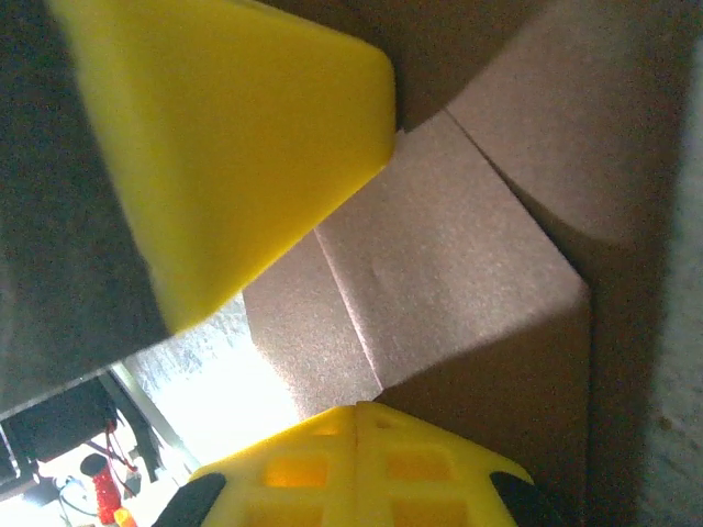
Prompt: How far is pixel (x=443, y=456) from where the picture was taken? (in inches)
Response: 2.8 inches.

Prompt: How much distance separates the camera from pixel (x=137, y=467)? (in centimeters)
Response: 36.4 centimeters.

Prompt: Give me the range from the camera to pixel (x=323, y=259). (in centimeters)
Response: 8.6 centimeters.

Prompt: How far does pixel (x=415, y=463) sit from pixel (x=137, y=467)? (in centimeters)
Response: 37.8 centimeters.

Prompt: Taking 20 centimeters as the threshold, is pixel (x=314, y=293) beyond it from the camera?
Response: No.

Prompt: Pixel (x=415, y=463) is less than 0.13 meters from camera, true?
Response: Yes.

